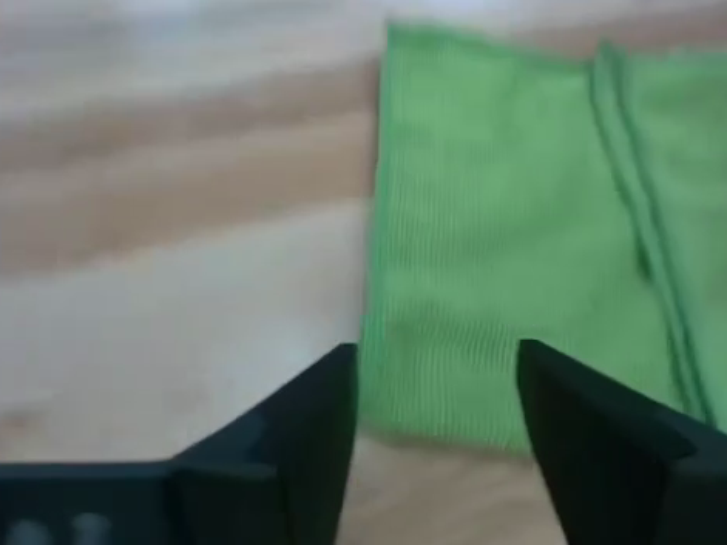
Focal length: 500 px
depth separation the point at x=331, y=504 to the point at x=374, y=115 (centimeters) = 14
depth separation the point at x=71, y=328 to the point at x=101, y=62 (centimeters) = 6
depth separation the point at x=202, y=229 to the point at x=619, y=111 (centimeters) = 5
the point at x=528, y=516 depth (centimeters) = 15
